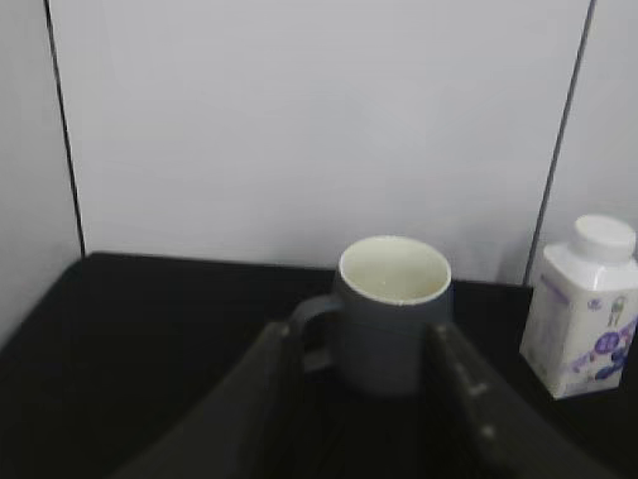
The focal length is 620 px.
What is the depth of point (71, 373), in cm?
42.3
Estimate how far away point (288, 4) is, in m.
0.46
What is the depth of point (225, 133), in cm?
50.9
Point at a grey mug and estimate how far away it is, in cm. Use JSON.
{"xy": [387, 325], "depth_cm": 39.6}
